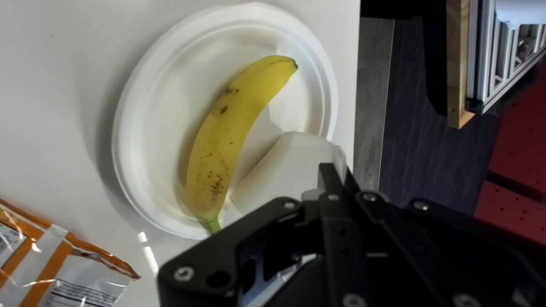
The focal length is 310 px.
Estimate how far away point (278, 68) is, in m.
0.270
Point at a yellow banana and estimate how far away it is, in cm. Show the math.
Pixel: (226, 132)
Opposite edges: (192, 214), (268, 56)
Span in pixels = √((268 - 192)² + (214 - 56)²) = 175 px
Physical span ≈ 15.9 cm
Distance from the camera = focal length · physical span / span in pixels = 310 · 15.9 / 175 = 28.2 cm
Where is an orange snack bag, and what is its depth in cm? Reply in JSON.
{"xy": [64, 265], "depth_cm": 22.4}
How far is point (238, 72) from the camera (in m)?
0.280
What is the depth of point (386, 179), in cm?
210.8
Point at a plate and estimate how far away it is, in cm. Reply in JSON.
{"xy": [121, 140], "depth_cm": 23.3}
